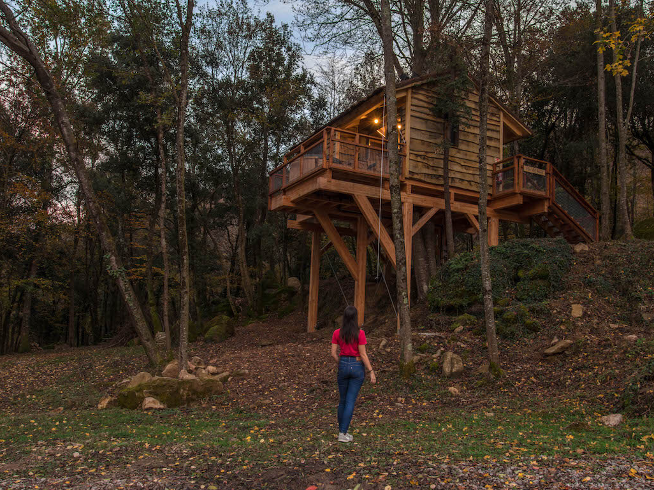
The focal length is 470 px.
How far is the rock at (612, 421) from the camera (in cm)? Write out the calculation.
Edges: (601, 422), (622, 417)
Real span: about 30.7 cm
Span in pixels = sqrt((622 - 601)^2 + (422 - 417)^2) = 22 px
Depth = focal length * real span / span in pixels = 470 * 30.7 / 22 = 655.9 cm
